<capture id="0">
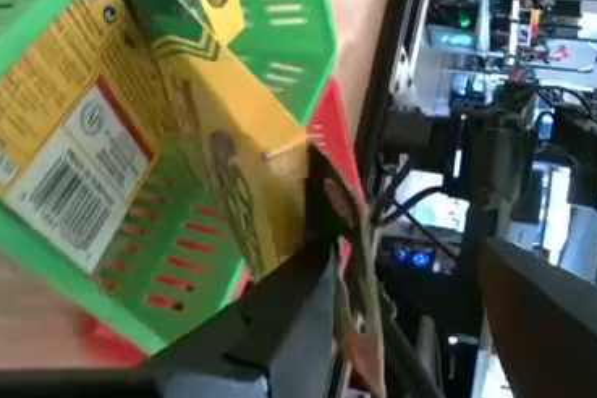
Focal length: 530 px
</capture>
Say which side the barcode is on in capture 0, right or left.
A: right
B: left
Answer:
B
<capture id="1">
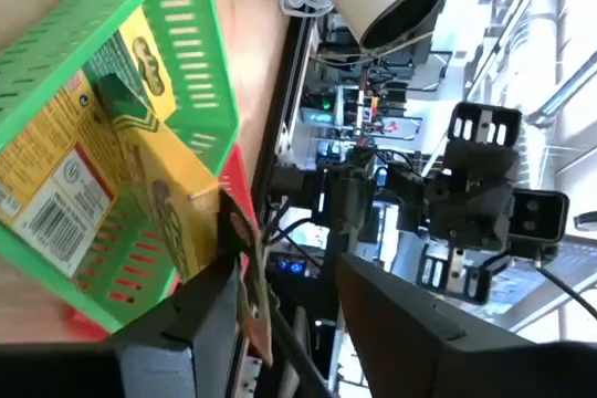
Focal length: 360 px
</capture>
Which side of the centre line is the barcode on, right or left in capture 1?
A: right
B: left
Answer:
B
